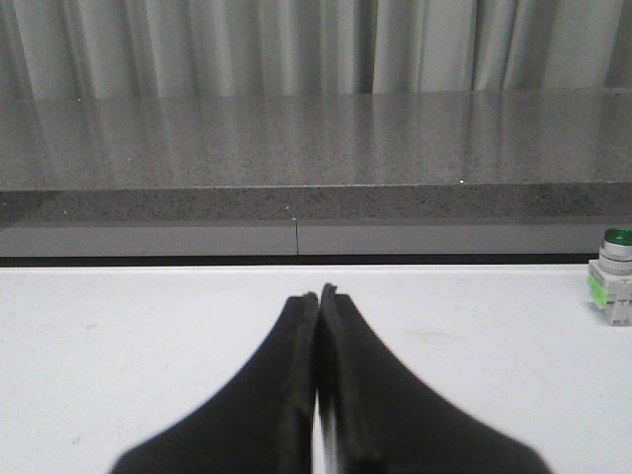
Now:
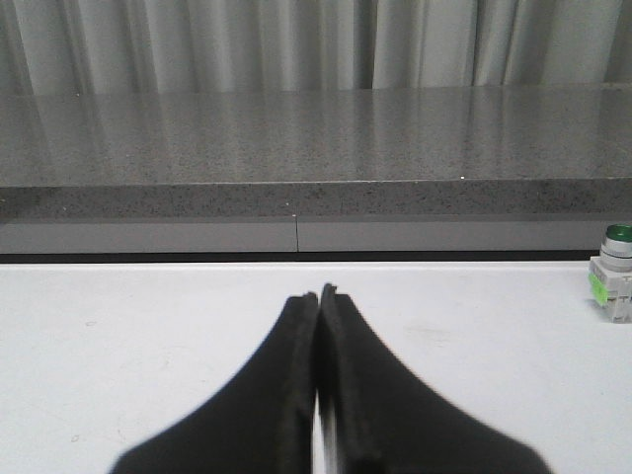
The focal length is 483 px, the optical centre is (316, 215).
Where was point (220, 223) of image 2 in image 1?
[221, 227]
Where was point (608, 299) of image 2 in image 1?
[607, 302]
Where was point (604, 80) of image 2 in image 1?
[605, 85]
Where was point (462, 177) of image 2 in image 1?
[461, 181]
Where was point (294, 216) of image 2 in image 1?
[294, 220]
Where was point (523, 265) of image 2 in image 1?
[523, 268]
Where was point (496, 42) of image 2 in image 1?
[495, 47]
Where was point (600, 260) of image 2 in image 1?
[599, 263]
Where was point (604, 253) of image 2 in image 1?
[603, 256]
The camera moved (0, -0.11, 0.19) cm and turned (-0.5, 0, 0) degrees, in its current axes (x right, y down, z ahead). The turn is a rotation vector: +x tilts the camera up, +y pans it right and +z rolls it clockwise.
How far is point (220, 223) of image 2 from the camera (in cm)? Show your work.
Match in image 1: (221, 227)
Lens distortion: small
Without the rotation = (221, 227) rotated by (0.5, 0, 0) degrees = (221, 223)
Parallax in x = 221 - 220 = 1 px, too small to triangulate
Depth ≈ 53.6 cm
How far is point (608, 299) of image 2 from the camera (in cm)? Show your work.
Match in image 1: (607, 302)
Lens distortion: small
Without the rotation = (607, 302) rotated by (0.5, 0, 0) degrees = (607, 298)
Parallax in x = 607 - 608 = -1 px, too small to triangulate
Depth ≈ 41.5 cm
